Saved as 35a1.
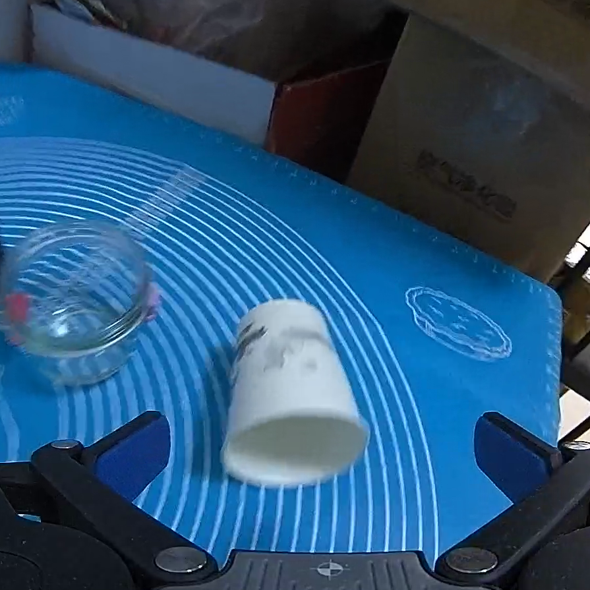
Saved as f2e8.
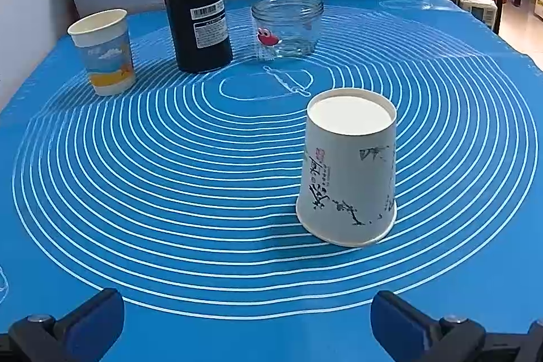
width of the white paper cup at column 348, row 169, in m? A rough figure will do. Something like 0.05 metres.
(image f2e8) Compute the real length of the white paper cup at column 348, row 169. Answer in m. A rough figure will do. Roughly 0.10 metres.
